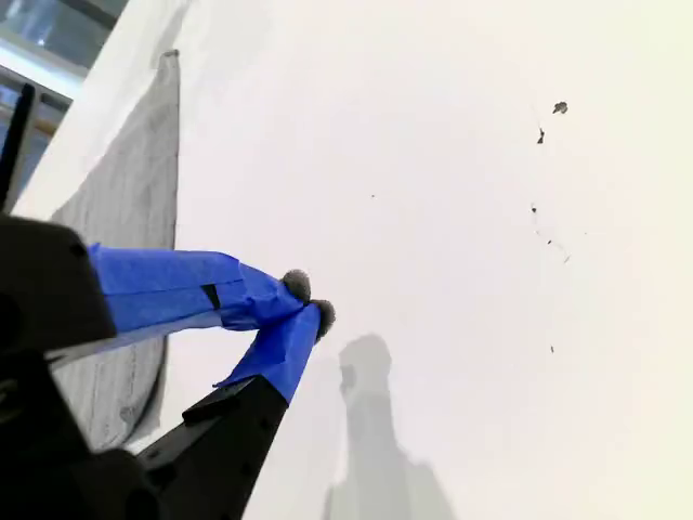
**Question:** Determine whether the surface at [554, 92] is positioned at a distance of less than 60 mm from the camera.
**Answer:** No

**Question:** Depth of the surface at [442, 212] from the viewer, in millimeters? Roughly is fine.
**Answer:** About 155 mm

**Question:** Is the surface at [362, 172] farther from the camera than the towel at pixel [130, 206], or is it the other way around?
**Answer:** The towel at pixel [130, 206]

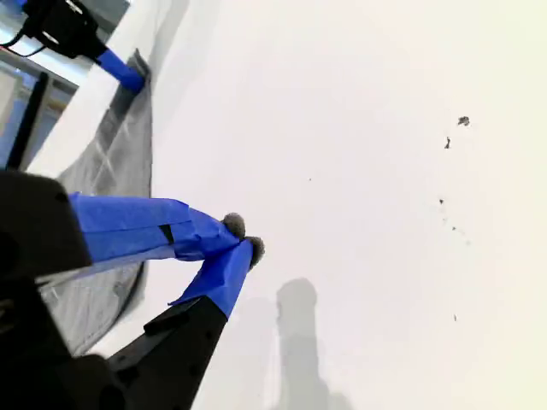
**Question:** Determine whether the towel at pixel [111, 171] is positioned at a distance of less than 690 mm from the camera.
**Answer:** Yes

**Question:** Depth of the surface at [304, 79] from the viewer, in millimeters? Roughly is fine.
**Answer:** About 214 mm

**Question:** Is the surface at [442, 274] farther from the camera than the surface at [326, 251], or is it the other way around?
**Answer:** The surface at [326, 251]

